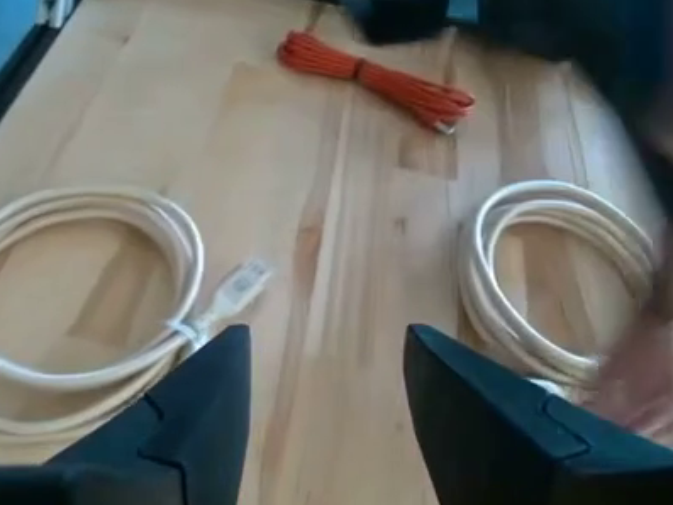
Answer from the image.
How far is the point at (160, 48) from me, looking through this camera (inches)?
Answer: 16.5 inches
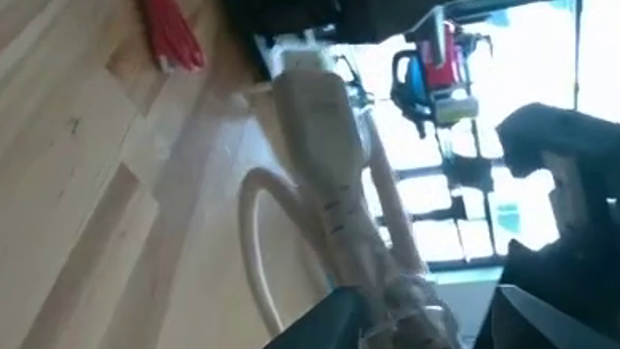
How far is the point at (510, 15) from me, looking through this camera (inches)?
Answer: 146.8 inches
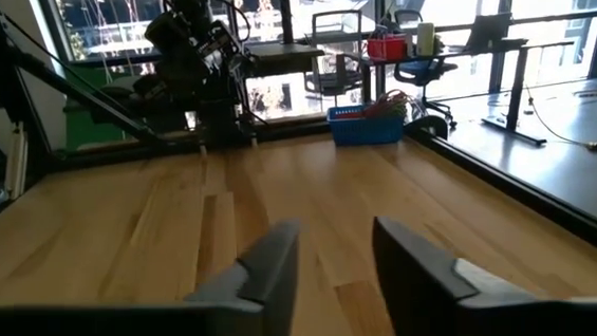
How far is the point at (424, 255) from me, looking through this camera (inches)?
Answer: 3.0 inches
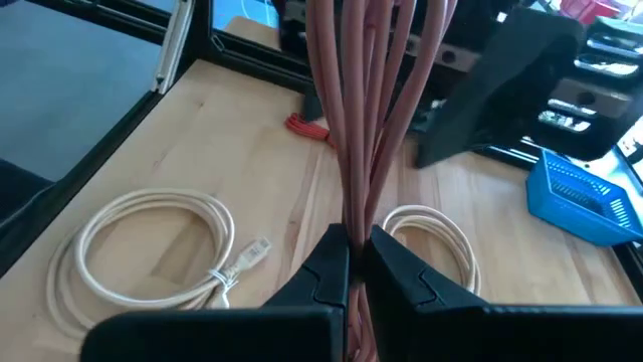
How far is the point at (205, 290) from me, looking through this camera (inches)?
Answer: 11.2 inches
